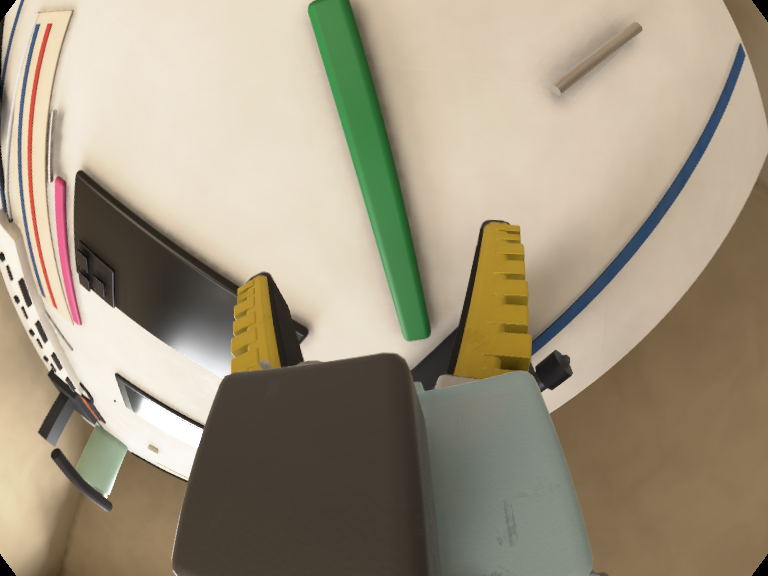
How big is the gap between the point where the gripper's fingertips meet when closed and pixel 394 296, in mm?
140

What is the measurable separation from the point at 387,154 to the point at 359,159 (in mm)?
22

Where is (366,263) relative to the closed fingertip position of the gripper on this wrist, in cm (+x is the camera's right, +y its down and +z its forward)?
(-1.3, -1.4, 13.6)

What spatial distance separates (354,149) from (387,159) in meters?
0.027

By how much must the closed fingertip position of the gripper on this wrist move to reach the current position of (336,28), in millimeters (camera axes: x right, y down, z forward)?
(-30, -178, -2)

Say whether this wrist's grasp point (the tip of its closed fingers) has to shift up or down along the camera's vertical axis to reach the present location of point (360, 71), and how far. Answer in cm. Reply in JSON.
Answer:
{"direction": "up", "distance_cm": 14.8}

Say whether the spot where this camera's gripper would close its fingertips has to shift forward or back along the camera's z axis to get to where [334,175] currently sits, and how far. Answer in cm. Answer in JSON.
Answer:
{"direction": "forward", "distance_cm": 8.5}

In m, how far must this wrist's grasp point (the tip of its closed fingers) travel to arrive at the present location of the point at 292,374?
0.108

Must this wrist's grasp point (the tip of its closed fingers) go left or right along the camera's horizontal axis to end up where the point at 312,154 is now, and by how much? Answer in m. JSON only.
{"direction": "left", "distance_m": 0.057}

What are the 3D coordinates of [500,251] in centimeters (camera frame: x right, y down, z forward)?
(4.5, -1.4, 10.2)

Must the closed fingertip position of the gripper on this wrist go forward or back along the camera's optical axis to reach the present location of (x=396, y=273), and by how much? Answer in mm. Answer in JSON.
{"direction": "forward", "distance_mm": 121}

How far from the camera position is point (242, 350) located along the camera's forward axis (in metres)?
0.095

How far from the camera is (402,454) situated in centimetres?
2.5

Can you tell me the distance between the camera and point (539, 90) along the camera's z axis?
0.568 feet

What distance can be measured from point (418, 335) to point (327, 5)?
0.326 m

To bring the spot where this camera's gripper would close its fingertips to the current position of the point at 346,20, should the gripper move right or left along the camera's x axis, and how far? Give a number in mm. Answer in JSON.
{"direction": "left", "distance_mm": 23}

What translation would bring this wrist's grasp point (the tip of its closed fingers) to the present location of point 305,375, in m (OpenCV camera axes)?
(-0.007, 0.022, -0.106)

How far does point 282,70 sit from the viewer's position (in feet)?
0.562

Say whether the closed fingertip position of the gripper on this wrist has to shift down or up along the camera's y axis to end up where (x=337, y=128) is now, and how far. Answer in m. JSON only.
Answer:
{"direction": "up", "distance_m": 0.121}

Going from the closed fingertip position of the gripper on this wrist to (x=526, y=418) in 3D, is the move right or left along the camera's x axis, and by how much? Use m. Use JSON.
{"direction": "right", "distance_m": 0.030}
